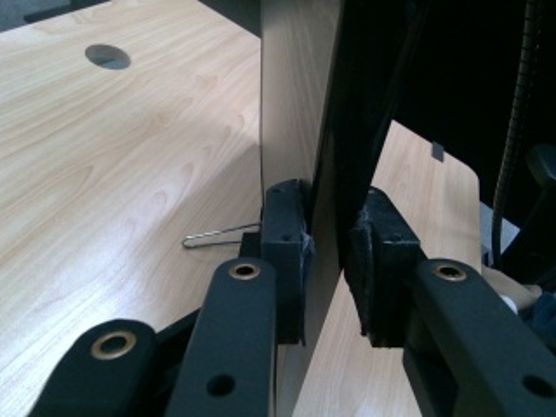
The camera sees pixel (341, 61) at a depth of 6.8 centimeters.
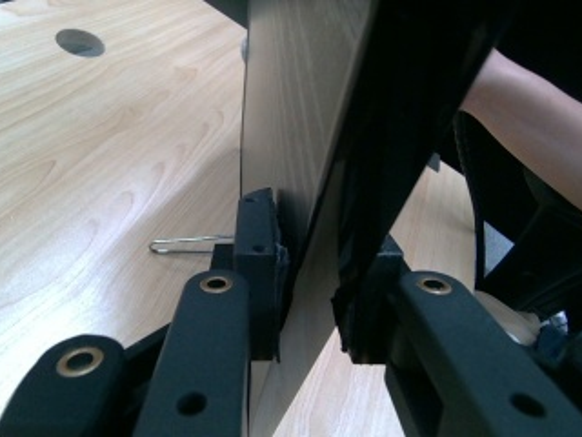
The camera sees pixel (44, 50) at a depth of 37.7 centimeters.
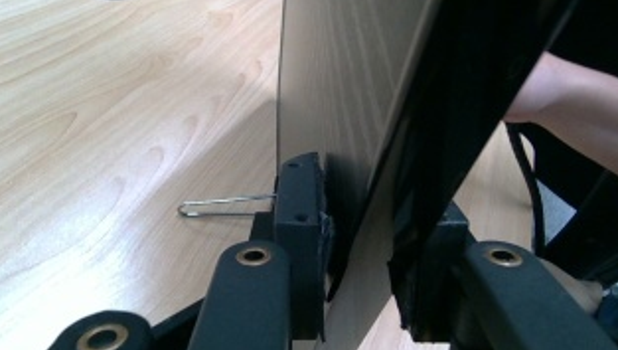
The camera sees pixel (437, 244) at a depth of 7.8 centimeters.
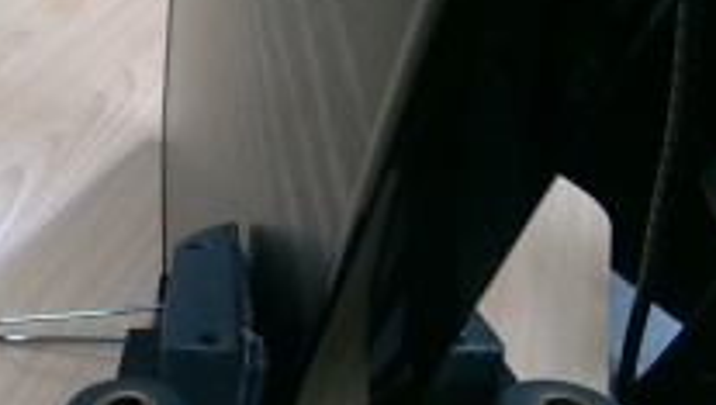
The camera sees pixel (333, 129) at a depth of 7.6 centimeters.
